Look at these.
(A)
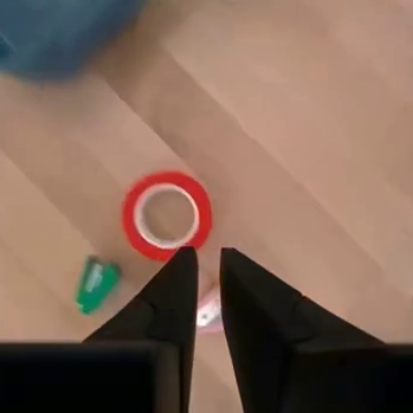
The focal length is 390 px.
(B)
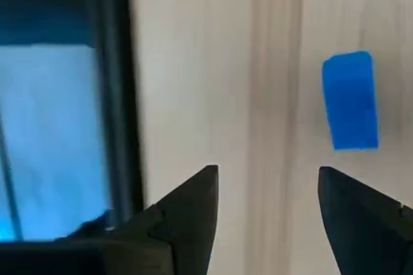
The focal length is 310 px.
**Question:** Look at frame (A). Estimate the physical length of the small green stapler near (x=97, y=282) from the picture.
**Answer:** Probably 39 mm.

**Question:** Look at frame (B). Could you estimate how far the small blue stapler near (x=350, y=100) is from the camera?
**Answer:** 123 mm from the camera.

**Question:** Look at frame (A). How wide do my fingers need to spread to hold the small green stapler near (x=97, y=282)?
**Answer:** Somewhere near 25 mm.

